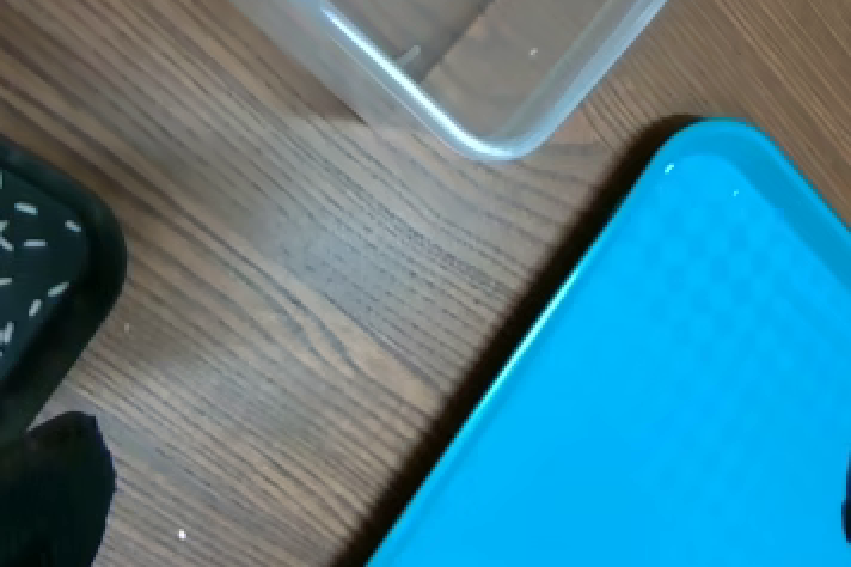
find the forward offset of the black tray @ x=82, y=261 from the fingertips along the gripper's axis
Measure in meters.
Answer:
0.134 meters
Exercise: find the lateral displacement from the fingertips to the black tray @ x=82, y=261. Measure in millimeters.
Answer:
123 millimeters left
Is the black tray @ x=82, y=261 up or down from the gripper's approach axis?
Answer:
down
